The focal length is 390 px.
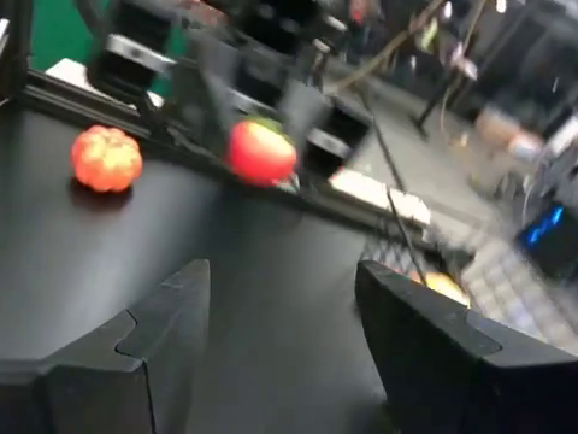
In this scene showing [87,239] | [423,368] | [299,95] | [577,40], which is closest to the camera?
[423,368]

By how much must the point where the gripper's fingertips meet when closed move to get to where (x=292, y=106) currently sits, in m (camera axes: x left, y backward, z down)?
(0.000, -0.133, -0.086)

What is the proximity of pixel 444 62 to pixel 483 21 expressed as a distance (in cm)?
54.9

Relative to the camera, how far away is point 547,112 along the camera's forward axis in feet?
14.418

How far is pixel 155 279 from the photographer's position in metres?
0.404

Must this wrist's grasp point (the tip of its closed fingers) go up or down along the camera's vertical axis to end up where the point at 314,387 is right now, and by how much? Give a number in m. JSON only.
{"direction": "down", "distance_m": 0.154}

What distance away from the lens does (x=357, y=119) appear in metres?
0.275

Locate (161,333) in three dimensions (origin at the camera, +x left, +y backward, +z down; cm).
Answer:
(2.2, -6.5, 2.0)

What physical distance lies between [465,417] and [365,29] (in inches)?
162.97

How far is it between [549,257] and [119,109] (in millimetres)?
3238

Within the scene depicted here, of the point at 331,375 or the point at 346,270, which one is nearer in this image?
the point at 331,375

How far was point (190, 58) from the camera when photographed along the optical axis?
21.7 cm

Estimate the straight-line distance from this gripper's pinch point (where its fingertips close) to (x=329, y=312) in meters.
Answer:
0.398

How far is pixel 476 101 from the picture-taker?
449.1 cm

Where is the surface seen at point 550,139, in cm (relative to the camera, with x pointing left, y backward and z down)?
(-275.2, -435.3, -82.1)

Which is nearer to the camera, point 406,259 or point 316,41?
point 316,41

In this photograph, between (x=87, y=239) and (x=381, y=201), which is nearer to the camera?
(x=87, y=239)

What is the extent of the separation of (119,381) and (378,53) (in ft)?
13.625

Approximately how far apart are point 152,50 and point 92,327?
24.2 cm

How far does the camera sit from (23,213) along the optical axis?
384 mm

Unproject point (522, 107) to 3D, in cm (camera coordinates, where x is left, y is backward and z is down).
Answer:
(-250.9, -443.8, -118.0)

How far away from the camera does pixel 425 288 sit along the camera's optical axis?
88 millimetres

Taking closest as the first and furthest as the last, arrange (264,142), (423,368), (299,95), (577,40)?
(423,368)
(264,142)
(299,95)
(577,40)

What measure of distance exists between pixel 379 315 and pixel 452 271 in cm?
64.2

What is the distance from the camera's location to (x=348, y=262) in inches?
23.23

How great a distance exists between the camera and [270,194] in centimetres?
62.3

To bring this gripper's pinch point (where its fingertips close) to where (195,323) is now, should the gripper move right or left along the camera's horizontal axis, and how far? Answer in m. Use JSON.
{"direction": "left", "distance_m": 0.022}
